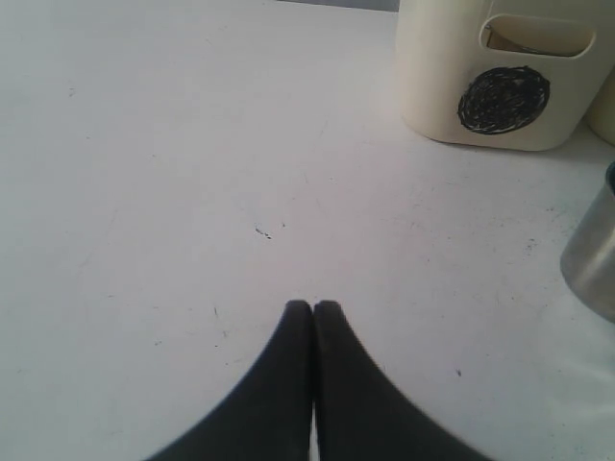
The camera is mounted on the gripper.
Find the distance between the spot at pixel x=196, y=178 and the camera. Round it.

Approximately 11 inches.

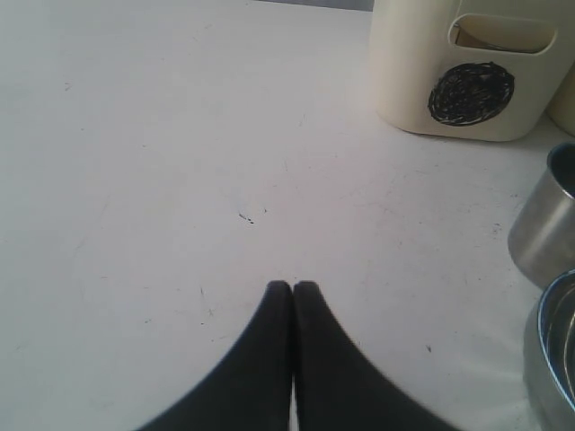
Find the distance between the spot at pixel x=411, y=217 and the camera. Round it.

Approximately 13 inches.

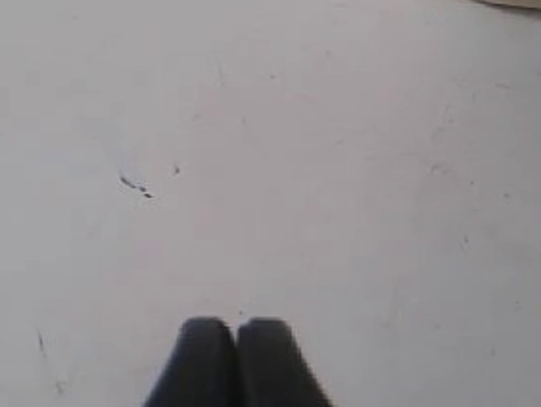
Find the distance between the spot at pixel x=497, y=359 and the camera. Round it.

Approximately 11 inches.

